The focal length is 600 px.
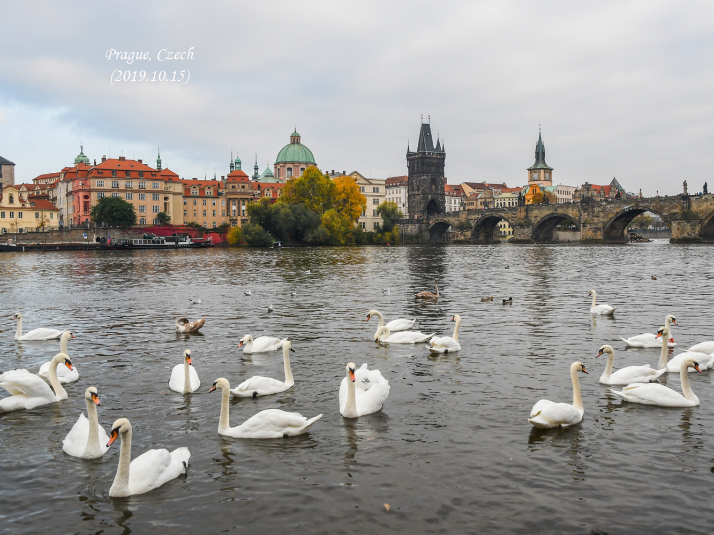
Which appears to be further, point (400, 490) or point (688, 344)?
point (688, 344)

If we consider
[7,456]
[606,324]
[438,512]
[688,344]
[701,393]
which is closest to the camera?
[438,512]

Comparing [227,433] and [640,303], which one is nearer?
[227,433]

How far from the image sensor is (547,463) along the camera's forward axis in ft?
24.4

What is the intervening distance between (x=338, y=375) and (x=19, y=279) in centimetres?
3064

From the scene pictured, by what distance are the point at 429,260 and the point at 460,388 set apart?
47.7 m

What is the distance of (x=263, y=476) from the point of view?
7235 mm

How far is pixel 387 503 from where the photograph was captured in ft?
21.4

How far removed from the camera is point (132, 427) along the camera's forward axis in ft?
28.9

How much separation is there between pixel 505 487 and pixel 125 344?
10991 mm

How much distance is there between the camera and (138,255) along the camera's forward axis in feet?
229

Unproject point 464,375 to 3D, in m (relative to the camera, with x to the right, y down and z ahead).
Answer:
(2.08, 2.10, 11.57)

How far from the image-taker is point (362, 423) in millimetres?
8962

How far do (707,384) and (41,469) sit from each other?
10.6 metres

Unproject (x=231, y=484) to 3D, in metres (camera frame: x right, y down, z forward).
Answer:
(-1.45, 2.52, 7.01)

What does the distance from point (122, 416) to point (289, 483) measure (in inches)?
140

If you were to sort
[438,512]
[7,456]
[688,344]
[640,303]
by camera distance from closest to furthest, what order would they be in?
1. [438,512]
2. [7,456]
3. [688,344]
4. [640,303]

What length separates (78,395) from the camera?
34.2ft

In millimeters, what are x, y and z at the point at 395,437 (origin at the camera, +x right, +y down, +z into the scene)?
(535, 2383, 8395)

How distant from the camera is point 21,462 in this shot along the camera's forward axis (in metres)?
7.67

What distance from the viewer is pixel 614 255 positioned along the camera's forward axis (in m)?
60.4

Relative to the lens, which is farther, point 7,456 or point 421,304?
point 421,304

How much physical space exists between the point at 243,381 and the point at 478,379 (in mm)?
4322
